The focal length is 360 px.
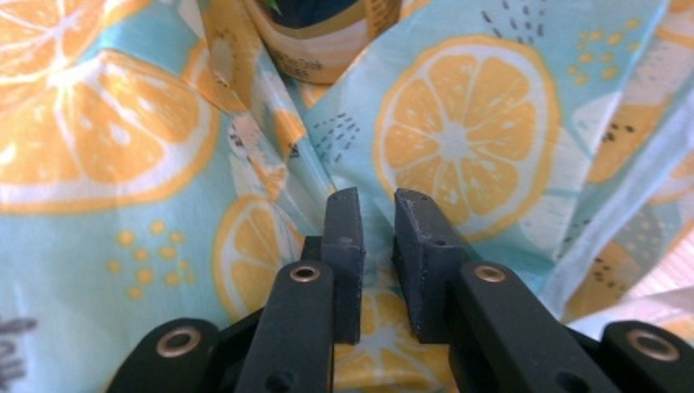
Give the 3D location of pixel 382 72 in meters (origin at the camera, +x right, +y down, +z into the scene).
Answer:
(0.009, -0.030, 0.087)

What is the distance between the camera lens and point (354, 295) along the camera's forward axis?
0.235 ft

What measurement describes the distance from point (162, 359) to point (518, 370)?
4.9cm

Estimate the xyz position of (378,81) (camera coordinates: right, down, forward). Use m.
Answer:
(0.008, -0.028, 0.087)

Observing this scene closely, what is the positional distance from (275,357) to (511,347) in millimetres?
32

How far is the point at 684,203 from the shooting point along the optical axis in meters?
0.085

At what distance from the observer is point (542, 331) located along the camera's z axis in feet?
0.169

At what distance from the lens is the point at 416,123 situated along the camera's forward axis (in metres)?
0.084

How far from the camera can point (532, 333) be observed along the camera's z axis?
51 mm

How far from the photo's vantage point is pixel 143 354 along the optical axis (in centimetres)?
5.3

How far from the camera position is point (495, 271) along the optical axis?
65 millimetres

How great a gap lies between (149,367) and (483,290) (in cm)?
5.3

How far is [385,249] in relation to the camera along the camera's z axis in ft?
0.316

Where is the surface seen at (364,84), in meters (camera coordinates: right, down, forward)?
(0.004, -0.028, 0.089)

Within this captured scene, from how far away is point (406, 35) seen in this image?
8.1cm
